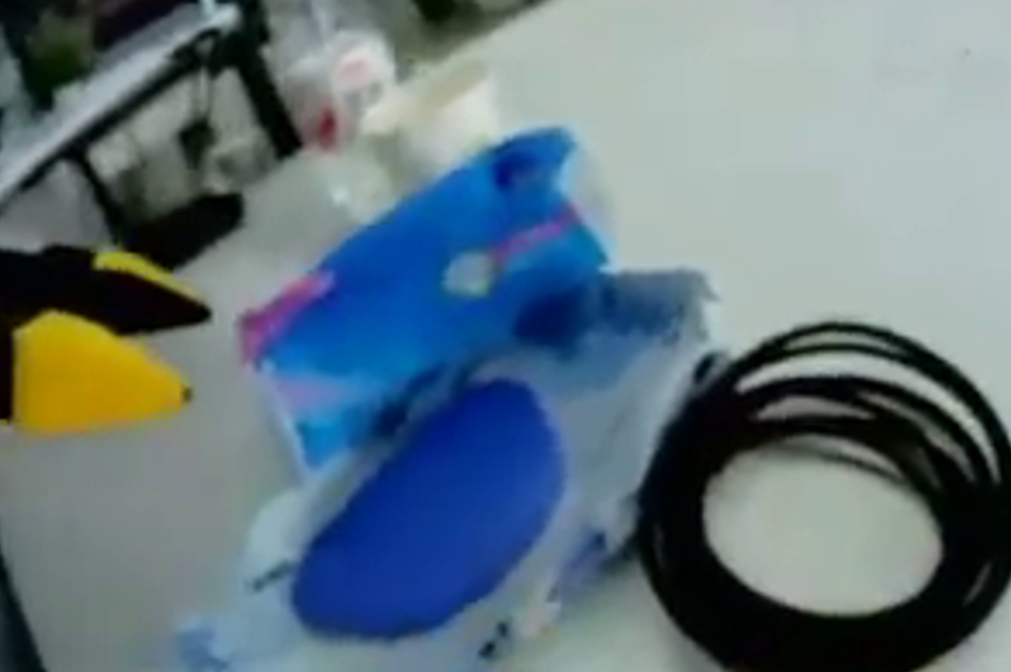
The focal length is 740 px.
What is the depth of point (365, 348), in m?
0.24
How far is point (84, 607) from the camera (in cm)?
24.4
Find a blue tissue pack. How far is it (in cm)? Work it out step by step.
Pixel: (427, 289)
Edges: (270, 407), (587, 177)
Size in pixels = √((587 − 270)² + (407 − 177)²) = 392 px
True size ≈ 13.3 cm
Depth = focal length × true size / size in pixels = 740 × 13.3 / 392 = 25.1 cm
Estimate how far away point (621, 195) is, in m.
0.36
